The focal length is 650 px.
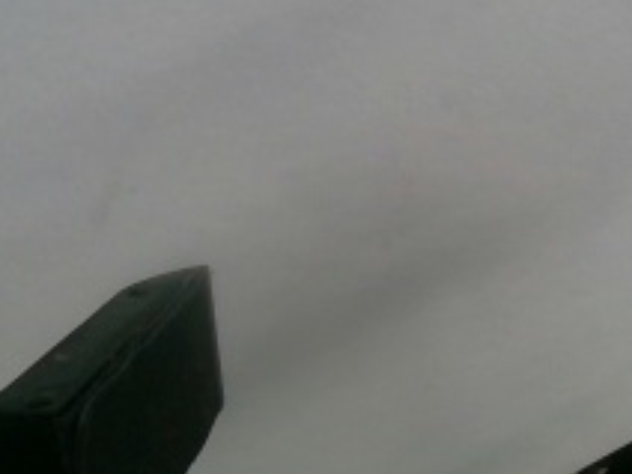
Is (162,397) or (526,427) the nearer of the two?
(162,397)

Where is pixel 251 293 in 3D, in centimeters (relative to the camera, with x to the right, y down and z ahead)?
(-1.5, 1.4, 15.8)

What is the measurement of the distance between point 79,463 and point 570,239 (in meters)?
0.125

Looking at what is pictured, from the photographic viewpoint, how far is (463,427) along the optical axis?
0.530 feet

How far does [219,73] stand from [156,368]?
0.282 feet

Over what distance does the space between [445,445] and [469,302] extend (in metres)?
0.038

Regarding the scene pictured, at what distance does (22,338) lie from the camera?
160 millimetres

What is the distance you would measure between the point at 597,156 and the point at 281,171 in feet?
0.252

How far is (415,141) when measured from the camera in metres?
0.152

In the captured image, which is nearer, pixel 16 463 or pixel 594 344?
pixel 16 463

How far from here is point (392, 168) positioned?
0.153 metres

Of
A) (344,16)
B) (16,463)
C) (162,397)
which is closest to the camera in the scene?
(16,463)

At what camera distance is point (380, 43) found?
15.0cm

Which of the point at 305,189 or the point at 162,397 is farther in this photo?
the point at 305,189

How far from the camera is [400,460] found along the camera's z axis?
16.3 cm

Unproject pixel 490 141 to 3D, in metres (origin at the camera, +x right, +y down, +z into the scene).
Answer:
(0.042, -0.023, 0.152)

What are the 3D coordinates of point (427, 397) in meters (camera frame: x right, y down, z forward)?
(0.028, 0.041, 0.161)

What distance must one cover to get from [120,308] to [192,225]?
0.066m

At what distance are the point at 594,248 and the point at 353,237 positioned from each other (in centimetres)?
6.1

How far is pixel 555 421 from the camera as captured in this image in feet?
0.527

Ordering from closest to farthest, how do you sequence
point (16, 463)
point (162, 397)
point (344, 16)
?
point (16, 463) → point (162, 397) → point (344, 16)

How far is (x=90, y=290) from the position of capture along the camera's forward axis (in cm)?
15.9

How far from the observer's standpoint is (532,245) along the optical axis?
155 mm
